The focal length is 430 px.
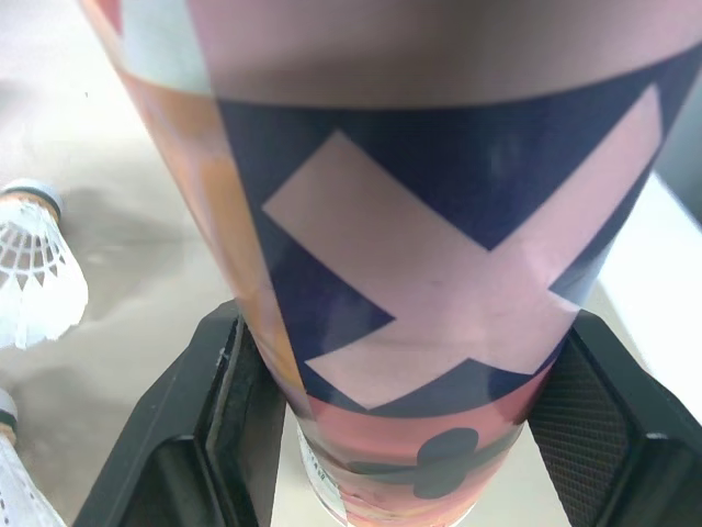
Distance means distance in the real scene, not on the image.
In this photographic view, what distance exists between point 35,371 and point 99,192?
104mm

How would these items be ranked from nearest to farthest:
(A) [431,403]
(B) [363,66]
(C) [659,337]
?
(B) [363,66], (A) [431,403], (C) [659,337]

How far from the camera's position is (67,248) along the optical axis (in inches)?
7.59

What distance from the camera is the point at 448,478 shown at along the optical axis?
7.2cm

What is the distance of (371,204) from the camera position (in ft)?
0.141

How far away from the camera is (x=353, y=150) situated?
40mm

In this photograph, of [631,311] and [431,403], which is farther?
[631,311]

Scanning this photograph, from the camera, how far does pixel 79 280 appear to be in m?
0.194

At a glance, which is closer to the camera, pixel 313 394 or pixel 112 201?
pixel 313 394

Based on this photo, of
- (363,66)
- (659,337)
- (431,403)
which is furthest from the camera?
(659,337)

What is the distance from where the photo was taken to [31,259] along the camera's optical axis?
0.189 m

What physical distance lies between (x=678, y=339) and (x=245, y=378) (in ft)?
0.764

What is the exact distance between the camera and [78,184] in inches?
9.30

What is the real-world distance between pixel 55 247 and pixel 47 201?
1.13 inches

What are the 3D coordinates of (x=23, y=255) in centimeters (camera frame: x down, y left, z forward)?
(-0.5, 14.7, 19.2)

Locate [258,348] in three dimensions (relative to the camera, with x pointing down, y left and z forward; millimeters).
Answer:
(13, 15, 68)

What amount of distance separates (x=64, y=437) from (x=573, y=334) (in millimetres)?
176

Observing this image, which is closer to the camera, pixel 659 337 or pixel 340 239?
pixel 340 239

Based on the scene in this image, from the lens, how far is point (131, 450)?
0.056m

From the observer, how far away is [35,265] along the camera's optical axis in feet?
0.636

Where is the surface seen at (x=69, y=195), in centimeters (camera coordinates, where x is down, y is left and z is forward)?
(-3.8, 15.2, 23.1)

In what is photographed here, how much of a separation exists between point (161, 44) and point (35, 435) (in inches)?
6.96
